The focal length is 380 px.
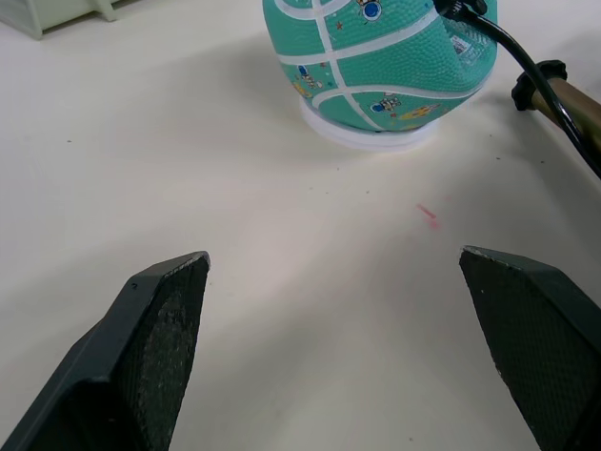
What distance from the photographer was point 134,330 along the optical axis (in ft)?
0.201

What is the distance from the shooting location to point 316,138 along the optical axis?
26.1cm

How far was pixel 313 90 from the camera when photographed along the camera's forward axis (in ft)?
0.729

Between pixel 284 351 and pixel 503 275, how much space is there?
0.110 meters

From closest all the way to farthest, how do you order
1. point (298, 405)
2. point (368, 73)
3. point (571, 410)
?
point (571, 410) → point (298, 405) → point (368, 73)

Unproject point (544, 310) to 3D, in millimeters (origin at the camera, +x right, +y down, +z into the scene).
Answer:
(45, 16, 68)

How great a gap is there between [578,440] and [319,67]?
19.4 cm

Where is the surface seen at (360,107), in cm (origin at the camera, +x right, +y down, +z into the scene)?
(3.5, -6.9, 22.0)

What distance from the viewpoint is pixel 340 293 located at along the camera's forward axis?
0.188 meters

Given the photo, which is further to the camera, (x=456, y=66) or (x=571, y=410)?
(x=456, y=66)

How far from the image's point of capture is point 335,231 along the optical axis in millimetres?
214

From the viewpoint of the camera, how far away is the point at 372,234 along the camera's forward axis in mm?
214

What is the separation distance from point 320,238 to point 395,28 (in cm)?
11.3

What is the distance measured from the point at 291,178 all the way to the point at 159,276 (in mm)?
169

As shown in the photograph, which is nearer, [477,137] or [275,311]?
[275,311]

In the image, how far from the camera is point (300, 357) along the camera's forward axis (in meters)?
0.167

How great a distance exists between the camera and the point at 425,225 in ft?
0.728
